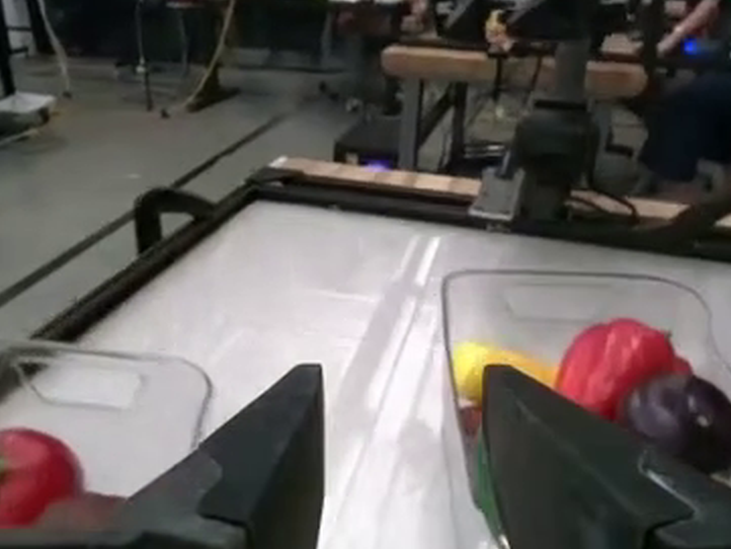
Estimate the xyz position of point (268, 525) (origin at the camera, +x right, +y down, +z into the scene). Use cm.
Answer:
(-1.0, 2.5, 6.4)

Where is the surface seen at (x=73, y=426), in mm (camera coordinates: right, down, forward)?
(-207, 108, 454)

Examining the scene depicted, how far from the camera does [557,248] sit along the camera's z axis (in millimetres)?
752

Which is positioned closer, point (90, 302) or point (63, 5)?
point (90, 302)

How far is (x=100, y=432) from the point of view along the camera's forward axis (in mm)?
449

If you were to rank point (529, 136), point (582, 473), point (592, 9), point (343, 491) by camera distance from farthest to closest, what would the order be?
point (529, 136) → point (592, 9) → point (343, 491) → point (582, 473)

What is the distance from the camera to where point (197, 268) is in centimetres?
67.4

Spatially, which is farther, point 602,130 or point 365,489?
point 602,130

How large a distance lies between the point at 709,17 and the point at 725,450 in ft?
6.00

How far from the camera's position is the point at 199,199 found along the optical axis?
2.459ft

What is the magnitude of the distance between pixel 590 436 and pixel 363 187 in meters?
0.80

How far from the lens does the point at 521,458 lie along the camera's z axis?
3.43 inches

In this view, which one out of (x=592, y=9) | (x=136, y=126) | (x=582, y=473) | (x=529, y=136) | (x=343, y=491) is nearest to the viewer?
(x=582, y=473)

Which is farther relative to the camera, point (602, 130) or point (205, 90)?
point (205, 90)

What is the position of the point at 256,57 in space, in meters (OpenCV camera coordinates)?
(-0.742, -1.459, 4.412)

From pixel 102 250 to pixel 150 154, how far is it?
1111 millimetres

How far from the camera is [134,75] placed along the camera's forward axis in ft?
15.28

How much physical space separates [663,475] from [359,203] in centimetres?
76.8

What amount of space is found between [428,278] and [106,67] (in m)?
4.74

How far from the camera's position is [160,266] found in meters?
0.66

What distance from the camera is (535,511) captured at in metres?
0.08

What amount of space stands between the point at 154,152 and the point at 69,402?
3.18 m

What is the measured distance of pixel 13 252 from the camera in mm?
2393
